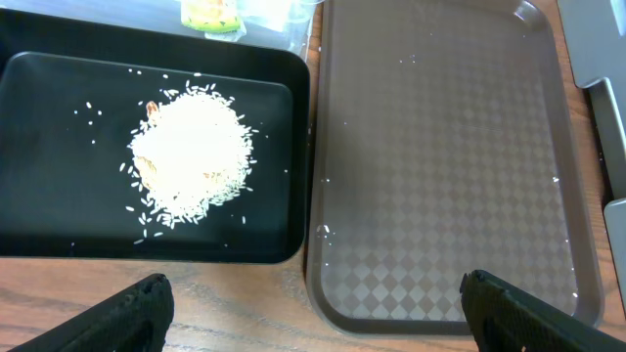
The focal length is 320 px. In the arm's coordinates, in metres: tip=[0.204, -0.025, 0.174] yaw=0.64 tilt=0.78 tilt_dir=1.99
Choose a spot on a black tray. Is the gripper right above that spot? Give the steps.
Black tray: at (70, 59)
Where the gripper would land: (265, 279)
Gap right in the image ≈ -0.187 m
Gap up in the image ≈ 0.186 m
Image right, in the arm's axes = (cos(yaw), sin(yaw)) = (cos(0.64), sin(0.64)) = (0.802, 0.597)
Image up, in the arm's axes = (-sin(yaw), cos(yaw)) = (-0.597, 0.802)
Move = gap right × image right + gap up × image up = -0.187 × (0.802, 0.597) + 0.186 × (-0.597, 0.802) = (-0.261, 0.038) m
New position = tip + move = (0.204, -0.025) + (-0.261, 0.038) = (-0.057, 0.013) m
Length of the move = √((-0.261)² + 0.038²) = 0.264 m
Lined up (within 0.02 m)? 0.264 ≥ 0.02, so no
